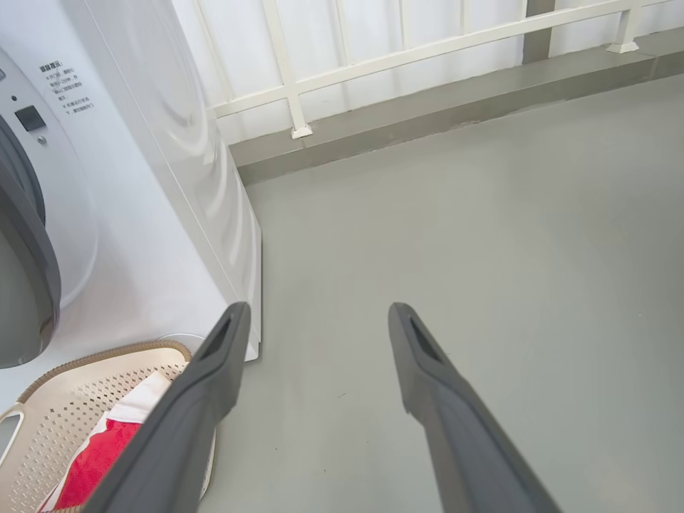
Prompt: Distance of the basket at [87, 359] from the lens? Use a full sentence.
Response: From where the picture was taken, the basket at [87, 359] is about 505 mm away.

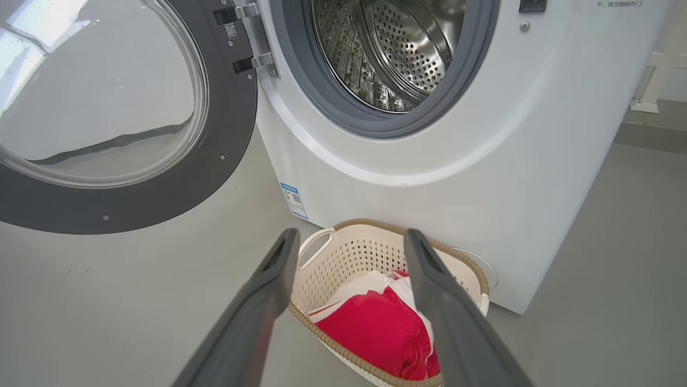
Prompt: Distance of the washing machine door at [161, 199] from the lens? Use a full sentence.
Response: From where the picture was taken, the washing machine door at [161, 199] is about 452 mm away.

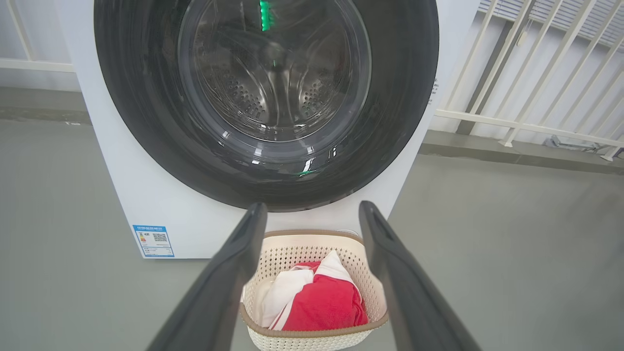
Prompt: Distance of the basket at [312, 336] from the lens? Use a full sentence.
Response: From where the picture was taken, the basket at [312, 336] is about 413 mm away.

